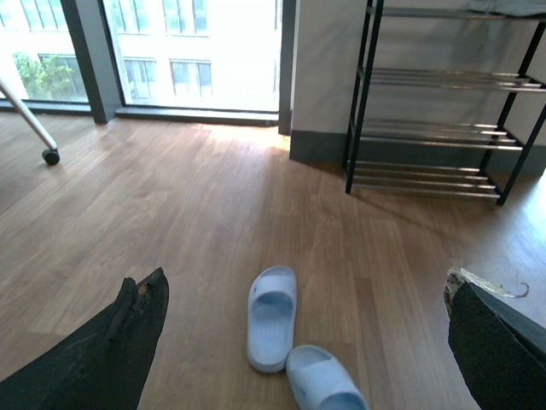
1. What's the camera depth reading for the spot at pixel (192, 121)? [metres] No need to be exact. Just the number.
1.6
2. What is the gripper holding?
The gripper isn't holding anything.
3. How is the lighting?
Bright daylight from the window, which is overexposed.
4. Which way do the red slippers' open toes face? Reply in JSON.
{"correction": "The slippers are light blue, not red, and their toes are not clearly open."}
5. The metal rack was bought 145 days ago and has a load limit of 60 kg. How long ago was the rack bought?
The rack was bought 145 days ago.
6. Quick one: depth of the black caster at (50, 156)? [metres] No need to be exact. Just the number.
1.2
7. distance camera the spot at pixel (288, 174)
[metres] No need to be exact. Just the number.
1.2
8. Find the distance between the spot at pixel (288, 174) and the spot at pixel (153, 389). [metres] No need to be exact. Just the number.
0.8
